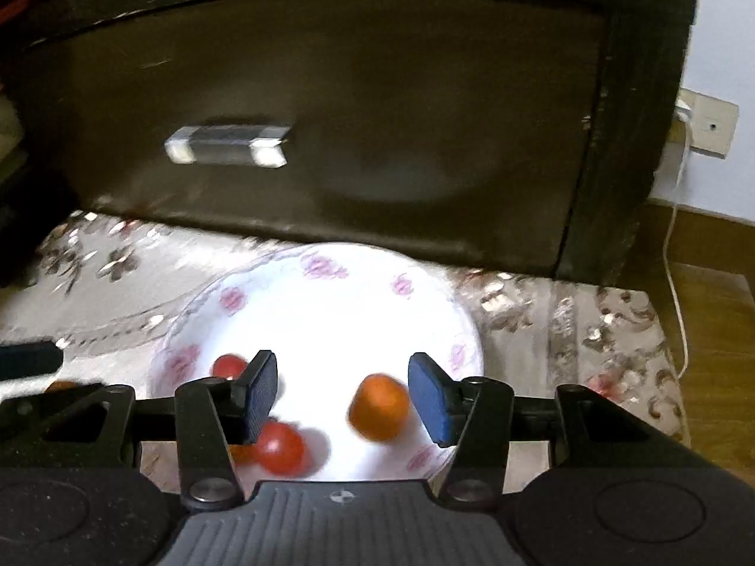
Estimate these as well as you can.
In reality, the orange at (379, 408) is 2.7 centimeters wide.
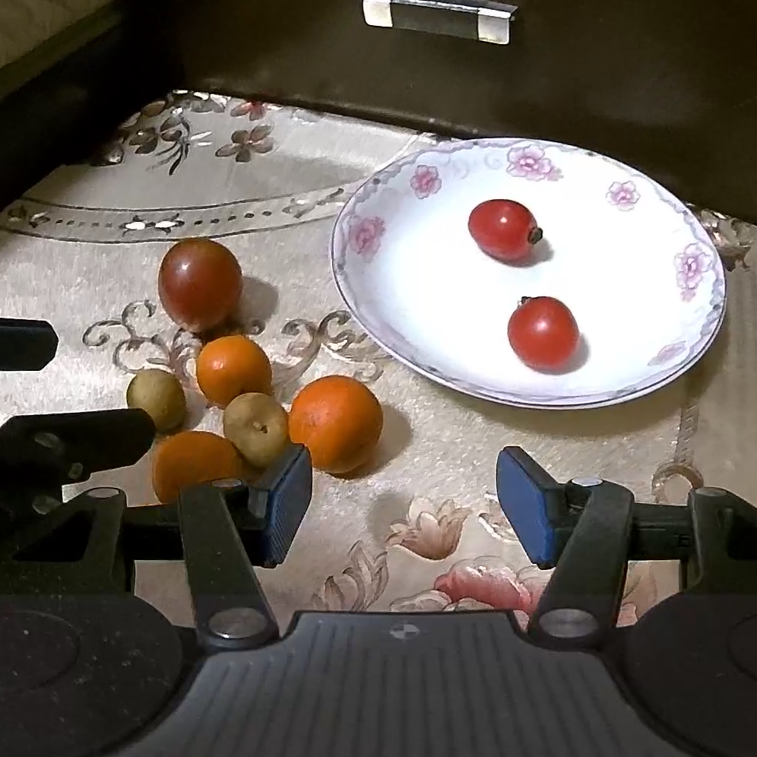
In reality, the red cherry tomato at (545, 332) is 2.9 centimeters wide.
